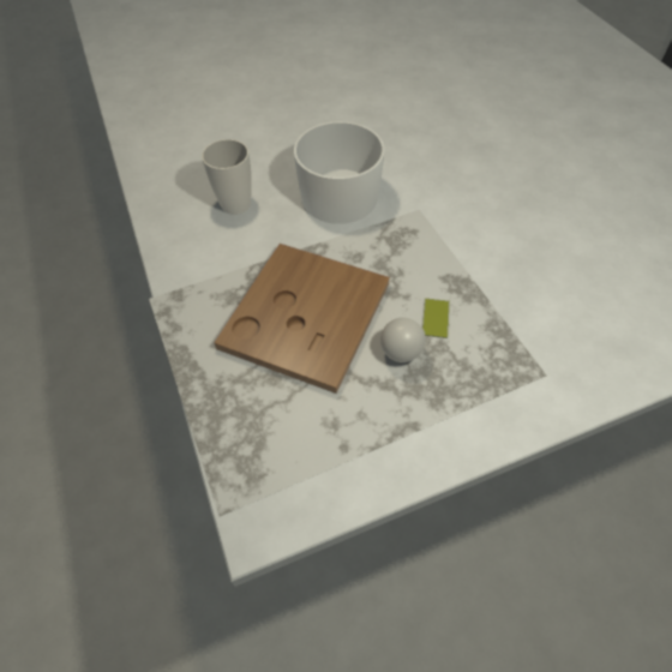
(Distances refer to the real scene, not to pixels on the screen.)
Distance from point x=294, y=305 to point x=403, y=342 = 0.17 m
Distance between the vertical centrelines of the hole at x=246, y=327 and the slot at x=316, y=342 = 0.10 m
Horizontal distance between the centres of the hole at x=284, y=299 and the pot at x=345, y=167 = 0.24 m
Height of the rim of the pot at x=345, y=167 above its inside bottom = 0.08 m
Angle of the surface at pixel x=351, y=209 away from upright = 5 degrees
